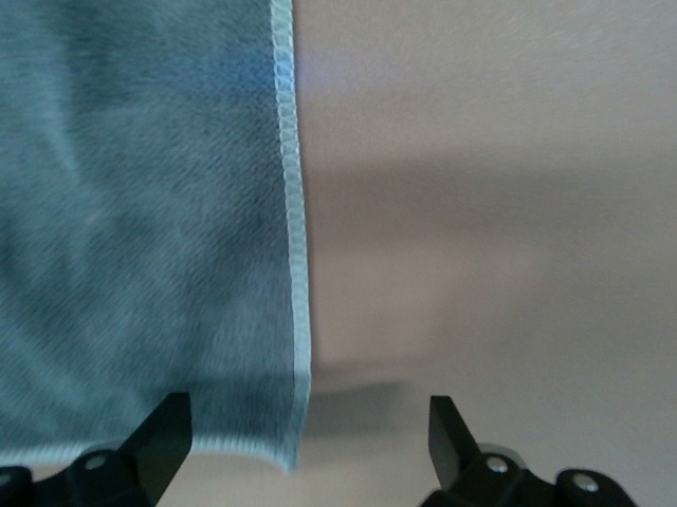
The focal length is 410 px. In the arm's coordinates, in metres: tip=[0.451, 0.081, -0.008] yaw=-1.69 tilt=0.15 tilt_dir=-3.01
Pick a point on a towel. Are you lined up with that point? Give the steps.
Towel: pixel (153, 274)
Where the gripper would land: (314, 403)
Gap right in the image ≈ -0.054 m
Gap up in the image ≈ 0.058 m
Image right, in the arm's axes = (cos(yaw), sin(yaw)) = (cos(-1.69), sin(-1.69)) = (-0.119, -0.993)
Image up, in the arm's axes = (-sin(yaw), cos(yaw)) = (0.993, -0.119)
Move = gap right × image right + gap up × image up = -0.054 × (-0.119, -0.993) + 0.058 × (0.993, -0.119) = (0.064, 0.047) m
New position = tip + move = (0.451, 0.081) + (0.064, 0.047) = (0.515, 0.128) m
Distance to move = √(0.064² + 0.047²) = 0.079 m
Lined up (within 0.02 m)? 0.079 ≥ 0.02, so no
